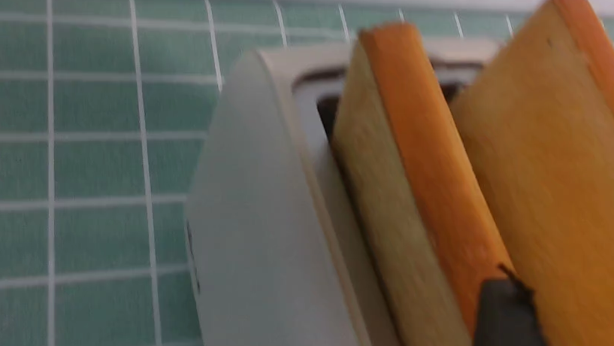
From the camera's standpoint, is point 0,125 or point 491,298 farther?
point 0,125

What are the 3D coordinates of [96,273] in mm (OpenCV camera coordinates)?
(-102, 49, 341)

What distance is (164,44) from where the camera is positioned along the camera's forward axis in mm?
430

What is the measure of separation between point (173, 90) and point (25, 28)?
3.48 inches

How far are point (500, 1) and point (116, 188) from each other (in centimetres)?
36.6

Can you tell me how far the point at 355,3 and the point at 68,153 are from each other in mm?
258

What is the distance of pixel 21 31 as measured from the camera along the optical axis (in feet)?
1.301

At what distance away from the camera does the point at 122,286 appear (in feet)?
1.122

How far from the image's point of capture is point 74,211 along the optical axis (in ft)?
1.163

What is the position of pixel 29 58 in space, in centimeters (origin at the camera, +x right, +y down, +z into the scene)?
(-15.4, -6.4, 39.0)

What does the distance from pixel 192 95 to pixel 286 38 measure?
0.305 feet

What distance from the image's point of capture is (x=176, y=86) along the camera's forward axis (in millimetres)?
415

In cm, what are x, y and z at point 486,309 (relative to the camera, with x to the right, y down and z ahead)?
(2.7, 2.1, 10.2)

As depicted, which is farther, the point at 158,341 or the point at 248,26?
the point at 248,26

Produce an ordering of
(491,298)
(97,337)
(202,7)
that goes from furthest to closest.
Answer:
(202,7), (97,337), (491,298)

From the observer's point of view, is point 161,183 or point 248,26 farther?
point 248,26

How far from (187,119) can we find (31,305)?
13.4 centimetres

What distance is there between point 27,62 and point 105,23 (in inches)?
2.16

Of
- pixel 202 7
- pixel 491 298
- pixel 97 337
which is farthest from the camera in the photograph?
pixel 202 7

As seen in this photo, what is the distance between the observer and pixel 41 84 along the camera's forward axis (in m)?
0.383

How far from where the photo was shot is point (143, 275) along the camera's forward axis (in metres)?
0.348

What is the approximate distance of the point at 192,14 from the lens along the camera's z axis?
0.456 metres

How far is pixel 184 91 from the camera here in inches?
16.38
